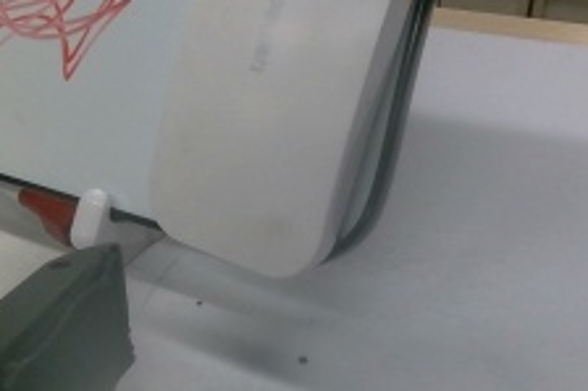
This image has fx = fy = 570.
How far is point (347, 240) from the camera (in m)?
0.175
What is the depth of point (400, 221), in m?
0.238
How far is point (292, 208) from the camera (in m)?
0.156
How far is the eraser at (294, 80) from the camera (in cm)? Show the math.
True size ≈ 5.9 cm
Opposite edges: (180, 52), (379, 102)
Size in pixels = √((379 − 180)² + (102 − 52)²) = 205 px
Depth = focal length × true size / size in pixels = 570 × 5.9 / 205 = 16.4 cm
